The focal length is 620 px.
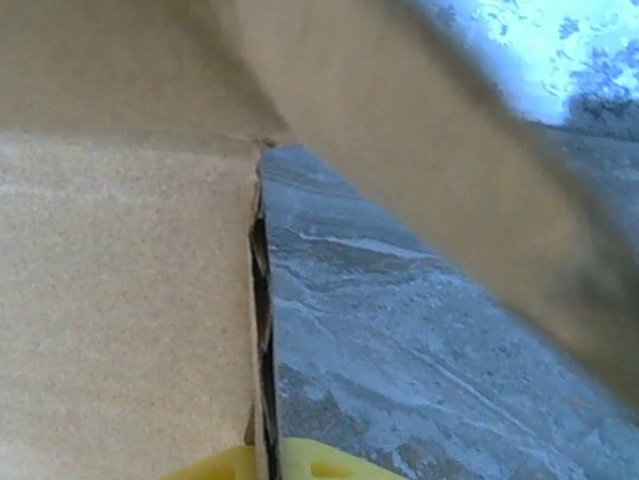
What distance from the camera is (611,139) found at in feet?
1.172

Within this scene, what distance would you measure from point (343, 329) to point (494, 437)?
77 mm

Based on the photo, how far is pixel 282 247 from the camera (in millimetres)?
318

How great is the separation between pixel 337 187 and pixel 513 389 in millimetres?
141

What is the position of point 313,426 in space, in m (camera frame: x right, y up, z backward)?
(-0.003, -0.077, -0.256)

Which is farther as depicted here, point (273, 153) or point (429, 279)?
point (273, 153)

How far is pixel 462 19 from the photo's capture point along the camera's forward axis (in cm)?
33.6

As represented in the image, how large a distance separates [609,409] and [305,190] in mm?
178

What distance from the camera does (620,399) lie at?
26.0 cm

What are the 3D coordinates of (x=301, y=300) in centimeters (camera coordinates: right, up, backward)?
(-0.9, -2.9, -29.7)

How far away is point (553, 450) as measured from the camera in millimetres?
247

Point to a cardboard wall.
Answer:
[10, 337]

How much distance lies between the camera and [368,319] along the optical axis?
11.36 inches

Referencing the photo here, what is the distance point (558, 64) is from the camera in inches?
13.40

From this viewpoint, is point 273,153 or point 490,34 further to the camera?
point 273,153

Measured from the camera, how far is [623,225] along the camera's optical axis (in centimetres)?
31.7

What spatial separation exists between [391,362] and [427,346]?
0.72 inches

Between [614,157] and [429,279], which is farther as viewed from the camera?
[614,157]
